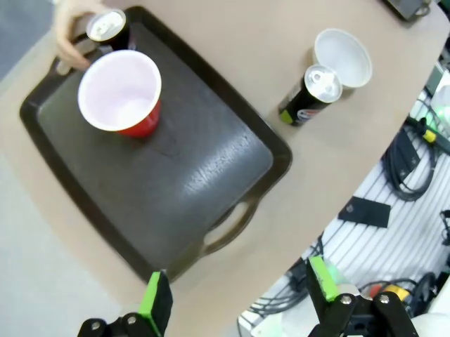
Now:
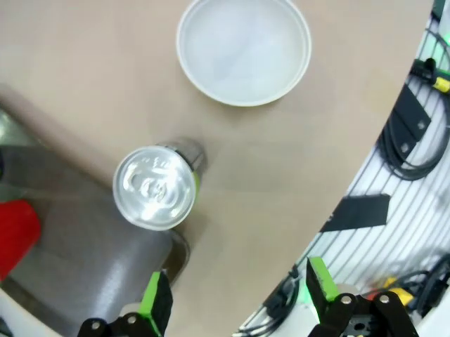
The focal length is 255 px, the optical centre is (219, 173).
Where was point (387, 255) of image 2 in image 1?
[383, 262]
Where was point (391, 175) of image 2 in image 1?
[391, 192]
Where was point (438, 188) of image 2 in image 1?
[424, 213]
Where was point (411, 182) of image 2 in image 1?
[405, 202]
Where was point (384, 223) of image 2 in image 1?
[386, 228]
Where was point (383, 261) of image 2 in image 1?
[382, 265]
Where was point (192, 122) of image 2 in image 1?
hidden
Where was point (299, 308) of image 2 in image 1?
hidden
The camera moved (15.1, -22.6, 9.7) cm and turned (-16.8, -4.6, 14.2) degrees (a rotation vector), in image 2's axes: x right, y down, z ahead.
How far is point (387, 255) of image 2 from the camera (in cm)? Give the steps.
Match in image 1: (383, 262)
Lens distortion: too large to triangulate
Depth by eye: about 44.8 cm
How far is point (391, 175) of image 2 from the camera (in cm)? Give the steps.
Match in image 1: (391, 192)
Lens distortion: too large to triangulate
Depth by eye: about 40.0 cm
